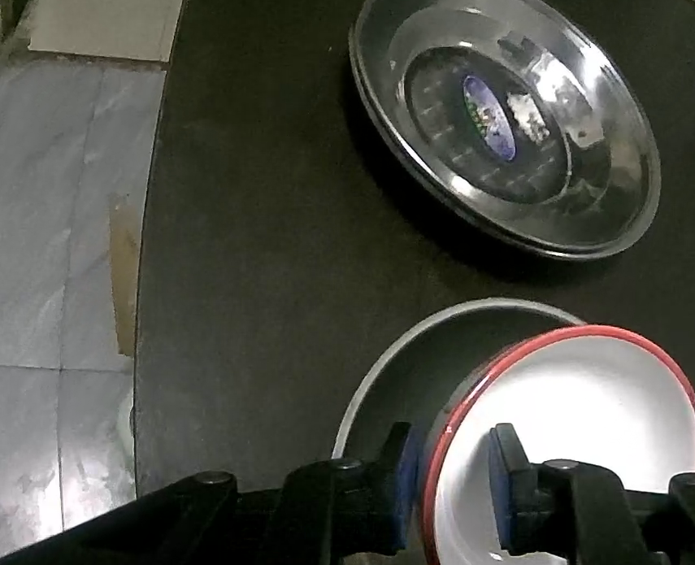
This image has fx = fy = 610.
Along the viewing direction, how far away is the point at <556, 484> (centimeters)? 10
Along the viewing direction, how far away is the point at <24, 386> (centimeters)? 83
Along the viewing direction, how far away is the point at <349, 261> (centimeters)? 22
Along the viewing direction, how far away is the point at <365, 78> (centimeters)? 22
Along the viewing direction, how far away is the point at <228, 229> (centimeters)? 21
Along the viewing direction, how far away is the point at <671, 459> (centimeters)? 16
